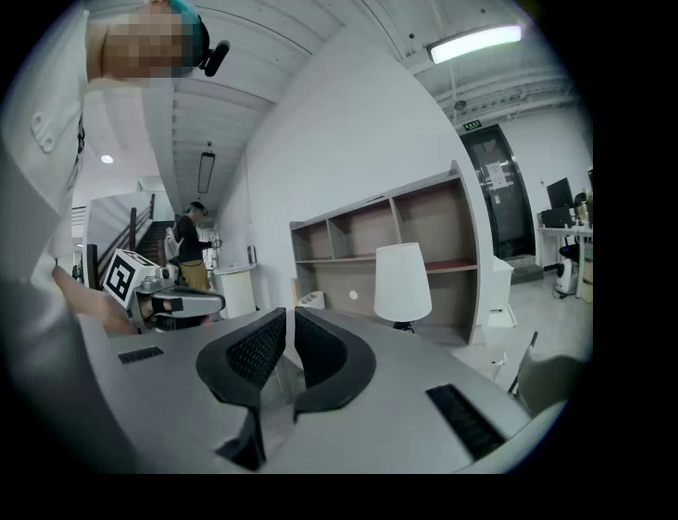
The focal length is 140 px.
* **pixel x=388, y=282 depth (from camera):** 30 centimeters
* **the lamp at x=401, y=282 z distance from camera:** 27 centimeters
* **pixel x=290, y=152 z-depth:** 111 centimeters
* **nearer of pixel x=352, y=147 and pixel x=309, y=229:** pixel x=352, y=147
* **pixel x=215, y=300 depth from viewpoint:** 19 centimeters
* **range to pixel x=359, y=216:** 69 centimeters
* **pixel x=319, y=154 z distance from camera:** 87 centimeters
